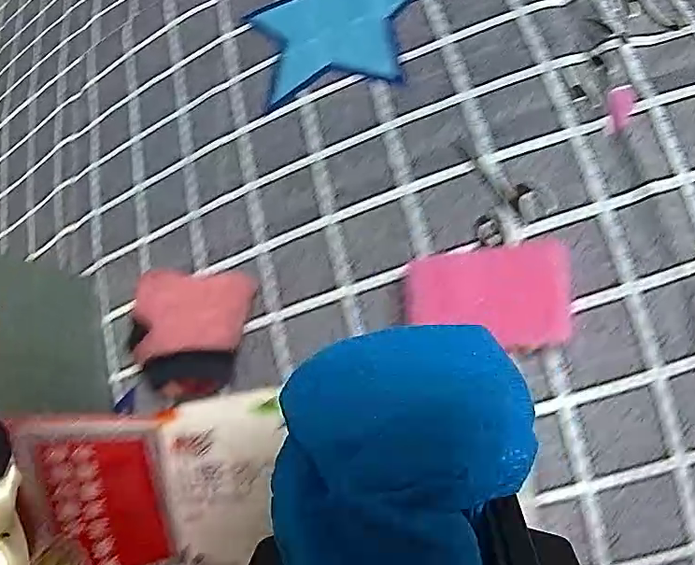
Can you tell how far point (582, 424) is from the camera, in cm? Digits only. 23
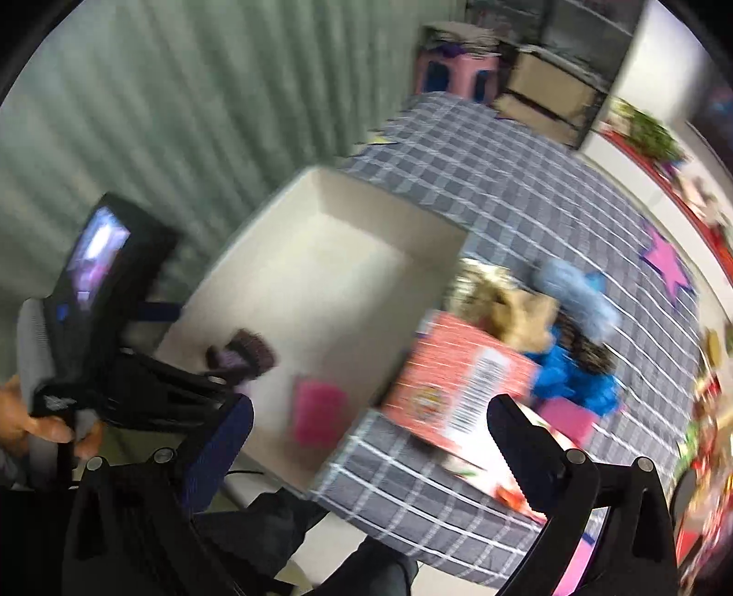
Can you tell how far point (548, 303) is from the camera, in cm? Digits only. 25
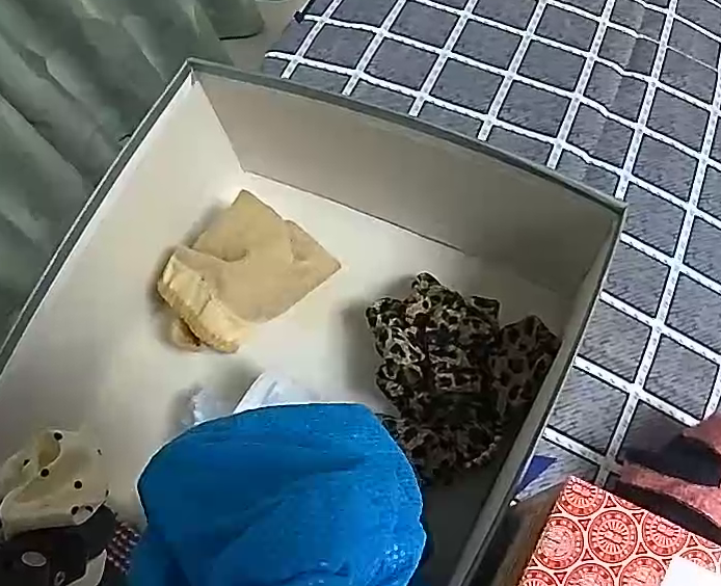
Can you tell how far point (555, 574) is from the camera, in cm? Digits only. 14
